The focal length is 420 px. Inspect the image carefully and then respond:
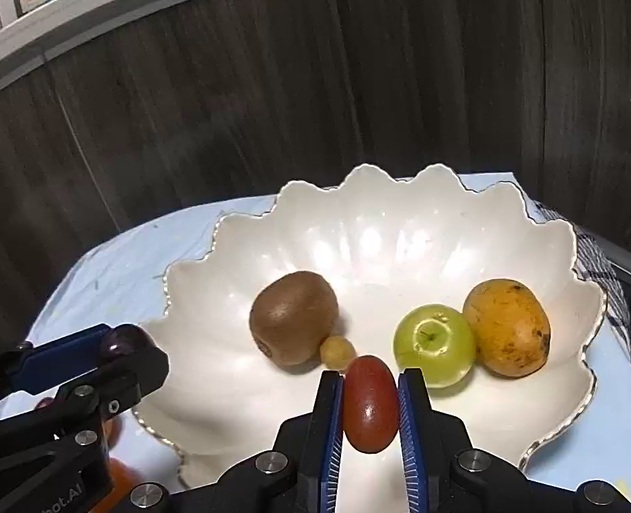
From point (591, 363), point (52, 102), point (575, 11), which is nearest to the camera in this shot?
point (591, 363)

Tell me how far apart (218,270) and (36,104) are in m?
0.412

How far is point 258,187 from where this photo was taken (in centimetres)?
68.9

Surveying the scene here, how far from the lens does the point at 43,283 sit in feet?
1.859

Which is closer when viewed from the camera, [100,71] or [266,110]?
[100,71]

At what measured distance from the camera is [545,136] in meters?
0.377

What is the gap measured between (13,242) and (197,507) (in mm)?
636

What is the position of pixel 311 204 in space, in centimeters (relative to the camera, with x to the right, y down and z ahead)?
(-0.4, -4.3, 35.0)

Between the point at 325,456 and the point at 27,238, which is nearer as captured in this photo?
the point at 325,456

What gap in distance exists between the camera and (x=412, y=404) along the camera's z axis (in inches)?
3.72

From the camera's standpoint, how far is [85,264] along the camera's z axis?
0.482 m

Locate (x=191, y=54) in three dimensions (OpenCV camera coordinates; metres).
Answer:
(-0.188, -0.292, 0.536)

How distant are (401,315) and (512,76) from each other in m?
0.290

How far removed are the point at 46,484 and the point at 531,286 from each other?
269 millimetres

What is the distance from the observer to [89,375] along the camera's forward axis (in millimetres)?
131

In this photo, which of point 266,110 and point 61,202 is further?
point 266,110

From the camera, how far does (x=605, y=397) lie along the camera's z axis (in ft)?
0.628

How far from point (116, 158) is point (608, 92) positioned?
61.5 centimetres

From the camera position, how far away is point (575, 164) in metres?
0.356

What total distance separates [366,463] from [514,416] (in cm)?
8.6

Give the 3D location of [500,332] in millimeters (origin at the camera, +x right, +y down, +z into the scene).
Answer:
(101, 42, 209)

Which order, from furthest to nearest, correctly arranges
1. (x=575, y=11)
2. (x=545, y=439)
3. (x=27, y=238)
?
(x=27, y=238)
(x=575, y=11)
(x=545, y=439)

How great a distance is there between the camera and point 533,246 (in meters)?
0.250
